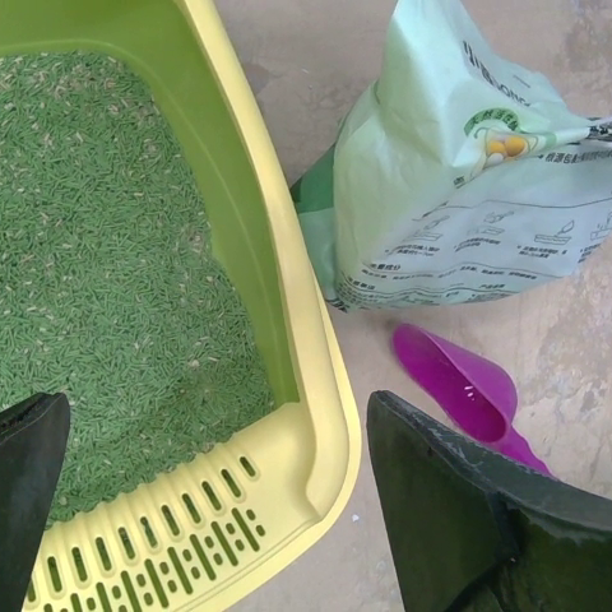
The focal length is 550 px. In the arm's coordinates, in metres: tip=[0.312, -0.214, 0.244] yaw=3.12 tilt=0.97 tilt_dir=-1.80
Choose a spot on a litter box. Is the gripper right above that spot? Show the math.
Litter box: at (177, 547)
Spot straight below the gripper: (131, 384)
Error right in the picture ≈ 0.018 m
Error up in the picture ≈ -0.081 m
Picture right, in the arm's axes = (cos(yaw), sin(yaw)) = (cos(3.12), sin(3.12)) = (-1.000, 0.022)
Picture up, in the arm's axes = (-sin(yaw), cos(yaw)) = (-0.022, -1.000)
Move = error right × picture right + error up × picture up = 0.018 × (-1.000, 0.022) + (-0.081) × (-0.022, -1.000) = (-0.016, 0.081) m
New position = tip + move = (0.312, -0.214) + (-0.016, 0.081) = (0.296, -0.133) m
Distance to move = √((-0.016)² + 0.081²) = 0.083 m
Lined up (within 0.02 m)? 0.083 ≥ 0.02, so no
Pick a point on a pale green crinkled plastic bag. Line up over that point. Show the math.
Pale green crinkled plastic bag: at (473, 204)
Spot straight below the gripper: (131, 384)
Error right in the picture ≈ 0.135 m
Error up in the picture ≈ 0.086 m
Picture right, in the arm's axes = (cos(yaw), sin(yaw)) = (cos(3.12), sin(3.12)) = (-1.000, 0.022)
Picture up, in the arm's axes = (-sin(yaw), cos(yaw)) = (-0.022, -1.000)
Move = error right × picture right + error up × picture up = 0.135 × (-1.000, 0.022) + 0.086 × (-0.022, -1.000) = (-0.137, -0.083) m
New position = tip + move = (0.312, -0.214) + (-0.137, -0.083) = (0.175, -0.297) m
Distance to move = √((-0.137)² + (-0.083)²) = 0.160 m
Lined up already (within 0.02 m)? 0.160 ≥ 0.02, so no
